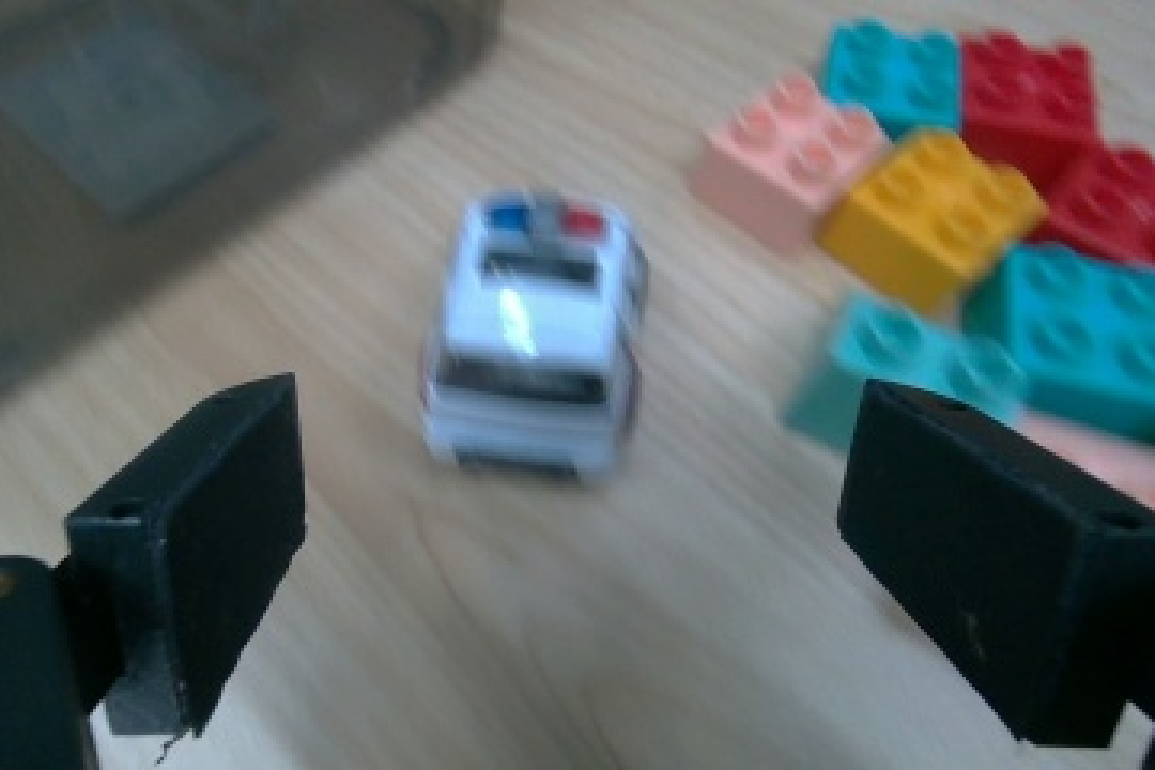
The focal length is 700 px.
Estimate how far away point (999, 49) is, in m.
0.177
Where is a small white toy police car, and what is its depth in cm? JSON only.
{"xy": [537, 335], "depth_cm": 11.7}
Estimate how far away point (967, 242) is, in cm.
14.6
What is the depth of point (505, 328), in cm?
11.8
